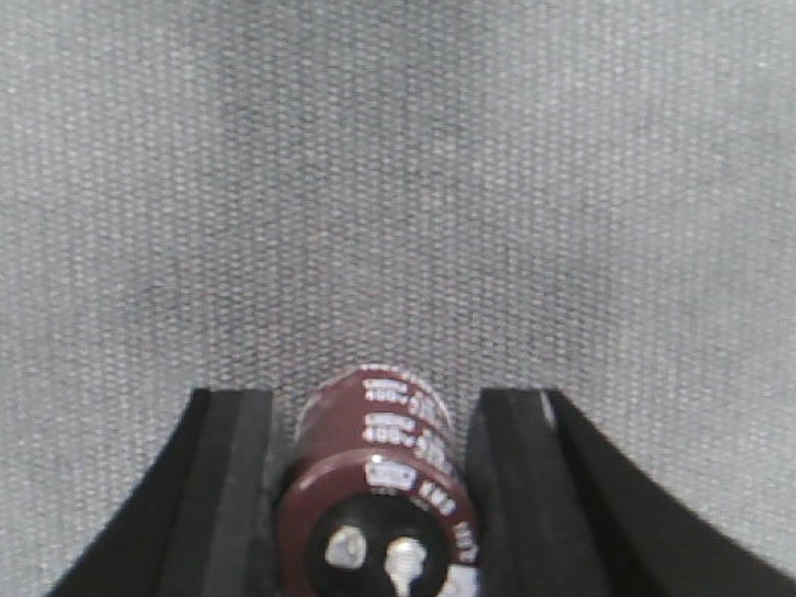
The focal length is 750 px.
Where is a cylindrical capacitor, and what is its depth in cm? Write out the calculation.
Location: (376, 516)
Endpoints: (281, 497), (467, 497)
Size in pixels = 467 - 281 = 186 px
True size ~ 2.4 cm
Depth = focal length * true size / size in pixels = 750 * 2.4 / 186 = 9.7 cm
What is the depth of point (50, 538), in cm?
13.6
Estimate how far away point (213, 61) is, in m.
0.128
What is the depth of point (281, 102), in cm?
12.9
